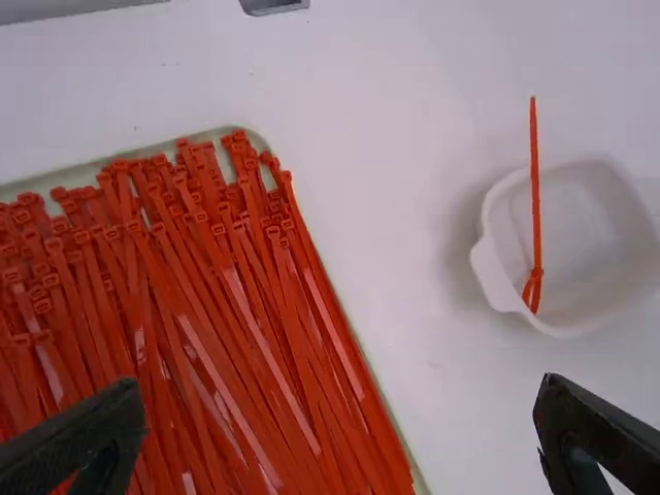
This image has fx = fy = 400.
fingertip-to-white plastic bowl @ (598,238) distance (centimetres): 40.9
